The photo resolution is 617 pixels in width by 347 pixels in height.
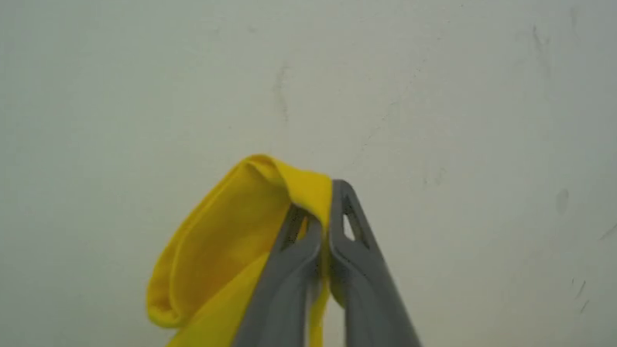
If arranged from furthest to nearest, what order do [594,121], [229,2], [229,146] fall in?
[594,121] → [229,146] → [229,2]

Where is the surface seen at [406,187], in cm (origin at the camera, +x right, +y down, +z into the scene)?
(5.4, 0.8, 20.9)

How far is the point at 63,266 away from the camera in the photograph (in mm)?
201

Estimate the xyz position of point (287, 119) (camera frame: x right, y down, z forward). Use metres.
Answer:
(-0.010, -0.026, 0.188)

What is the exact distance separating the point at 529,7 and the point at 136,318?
30.5 centimetres

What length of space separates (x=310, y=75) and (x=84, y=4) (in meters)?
0.100

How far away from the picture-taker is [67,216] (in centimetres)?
19.2

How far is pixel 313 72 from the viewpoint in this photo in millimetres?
181

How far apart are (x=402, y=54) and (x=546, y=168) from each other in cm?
11.4

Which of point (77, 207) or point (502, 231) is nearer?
point (77, 207)

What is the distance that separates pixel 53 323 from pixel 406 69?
22.3 centimetres

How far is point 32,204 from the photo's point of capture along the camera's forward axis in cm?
18.8

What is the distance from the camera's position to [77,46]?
6.54 inches

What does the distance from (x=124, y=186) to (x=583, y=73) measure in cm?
26.8

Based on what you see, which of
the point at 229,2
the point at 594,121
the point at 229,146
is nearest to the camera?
the point at 229,2

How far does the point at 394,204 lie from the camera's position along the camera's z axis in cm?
21.2

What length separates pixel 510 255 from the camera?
0.771ft

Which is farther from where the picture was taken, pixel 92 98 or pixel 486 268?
pixel 486 268

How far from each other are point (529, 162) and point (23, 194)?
261mm

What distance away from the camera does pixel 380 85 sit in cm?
18.8

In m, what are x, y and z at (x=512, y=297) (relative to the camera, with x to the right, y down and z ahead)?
(0.131, 0.080, 0.247)

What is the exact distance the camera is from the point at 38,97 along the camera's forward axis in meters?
0.172

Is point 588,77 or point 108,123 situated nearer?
point 108,123
